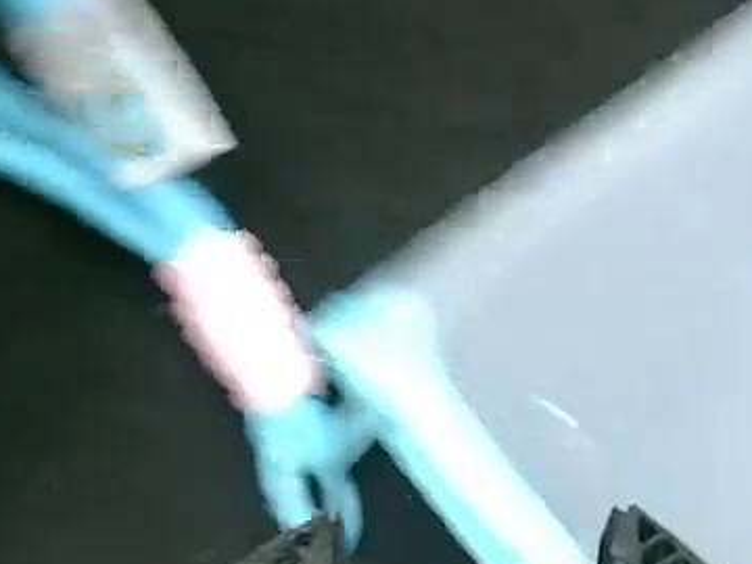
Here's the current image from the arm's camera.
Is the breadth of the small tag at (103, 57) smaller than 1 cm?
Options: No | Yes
No

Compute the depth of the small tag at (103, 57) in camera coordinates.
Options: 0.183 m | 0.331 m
0.183 m

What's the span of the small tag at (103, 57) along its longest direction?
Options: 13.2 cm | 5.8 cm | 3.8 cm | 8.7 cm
3.8 cm

